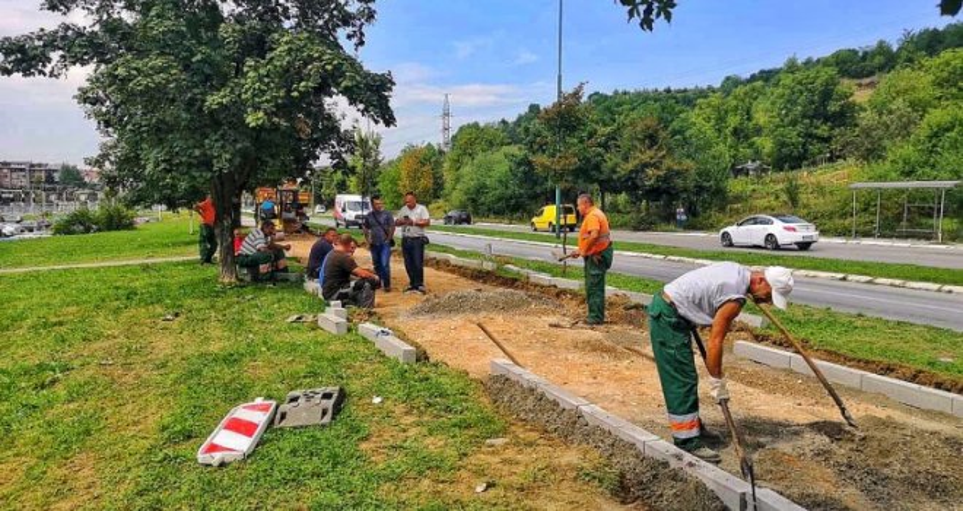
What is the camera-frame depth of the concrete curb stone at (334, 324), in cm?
877.7
